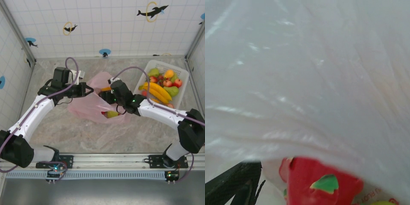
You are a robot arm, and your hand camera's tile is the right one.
Give the horizontal offset in the image from the fingertips to the strawberry located at x=314, y=186. Measure in meters.
=> Just about 0.017 m to the left.
How far forward must the end effector still travel before its fingertips draw even with the strawberry located at x=314, y=186 in meters?
=> Still 0.042 m.
